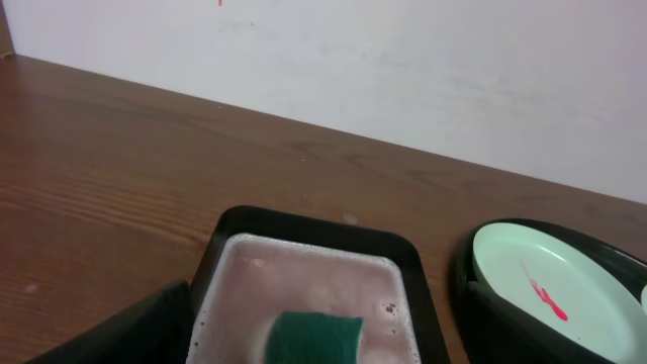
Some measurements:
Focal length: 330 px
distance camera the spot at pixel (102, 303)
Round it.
Approx. 24 cm
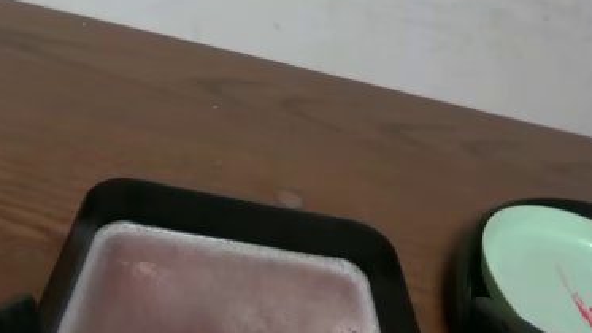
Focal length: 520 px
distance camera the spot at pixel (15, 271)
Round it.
Approx. 28 cm
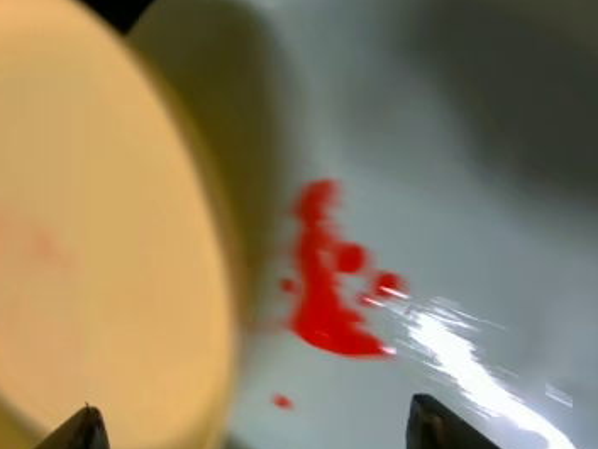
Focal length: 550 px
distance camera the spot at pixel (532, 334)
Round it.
Approx. 16 cm
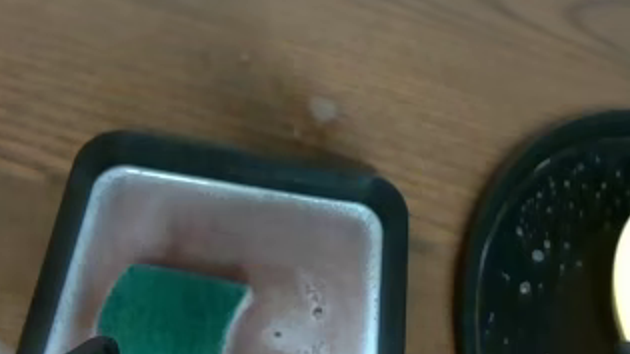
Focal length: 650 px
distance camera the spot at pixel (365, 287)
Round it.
Approx. 39 cm
